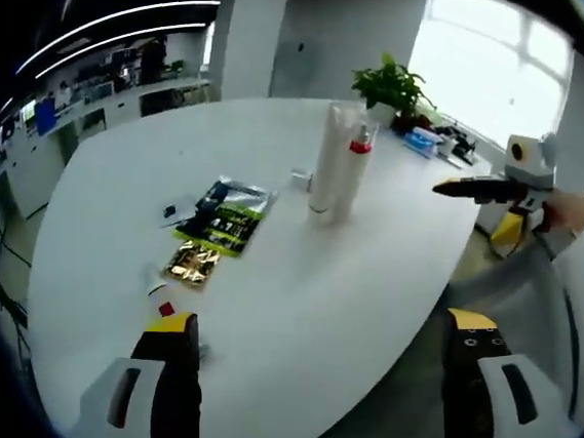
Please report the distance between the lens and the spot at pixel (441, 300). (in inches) approximately 9.9 in
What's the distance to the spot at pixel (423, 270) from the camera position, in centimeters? approximately 28.4 cm
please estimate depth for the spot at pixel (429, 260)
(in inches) approximately 11.9 in
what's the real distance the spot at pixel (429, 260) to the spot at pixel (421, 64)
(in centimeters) approximately 230.9 cm
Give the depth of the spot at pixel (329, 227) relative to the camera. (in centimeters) approximately 33.6 cm
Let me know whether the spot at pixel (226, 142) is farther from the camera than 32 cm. yes
